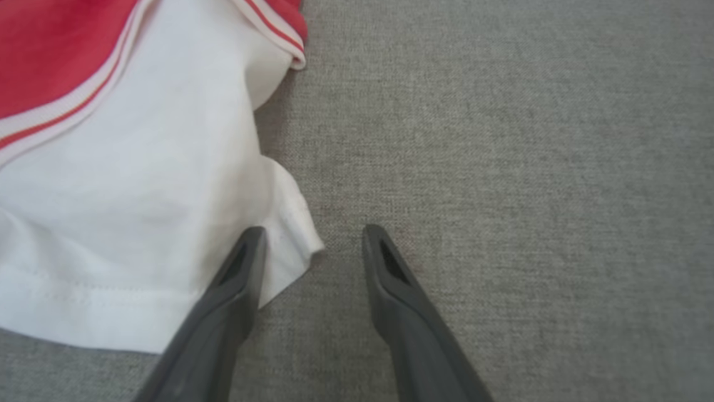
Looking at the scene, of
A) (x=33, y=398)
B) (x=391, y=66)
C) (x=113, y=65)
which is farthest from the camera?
(x=391, y=66)

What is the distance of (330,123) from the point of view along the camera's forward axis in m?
0.118

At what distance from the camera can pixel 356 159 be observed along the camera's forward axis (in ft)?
0.366

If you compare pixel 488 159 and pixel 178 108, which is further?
pixel 488 159

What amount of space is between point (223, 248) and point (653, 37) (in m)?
0.183

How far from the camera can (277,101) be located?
4.77 inches

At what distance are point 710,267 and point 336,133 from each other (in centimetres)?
11.3

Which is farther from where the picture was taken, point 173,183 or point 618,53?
point 618,53

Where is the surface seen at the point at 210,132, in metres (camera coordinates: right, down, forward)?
(-0.039, -0.018, 0.090)

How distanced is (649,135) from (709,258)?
4.2 centimetres

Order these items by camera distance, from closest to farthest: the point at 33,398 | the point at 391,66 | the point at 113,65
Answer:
the point at 33,398 < the point at 113,65 < the point at 391,66

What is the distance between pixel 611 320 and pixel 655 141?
65 mm

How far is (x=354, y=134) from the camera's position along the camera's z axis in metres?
0.116

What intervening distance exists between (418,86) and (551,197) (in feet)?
0.185

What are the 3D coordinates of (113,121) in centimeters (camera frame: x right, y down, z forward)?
(-7.1, -2.3, 9.5)

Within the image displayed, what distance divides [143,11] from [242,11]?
30mm

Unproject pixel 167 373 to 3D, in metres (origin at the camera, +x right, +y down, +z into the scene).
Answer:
(-0.035, 0.032, 0.061)

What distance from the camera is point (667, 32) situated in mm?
150

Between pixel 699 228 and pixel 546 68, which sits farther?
pixel 546 68

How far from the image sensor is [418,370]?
6.6 centimetres

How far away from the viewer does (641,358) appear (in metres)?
0.090

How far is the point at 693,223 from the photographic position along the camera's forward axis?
0.351 feet

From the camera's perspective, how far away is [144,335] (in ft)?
0.284
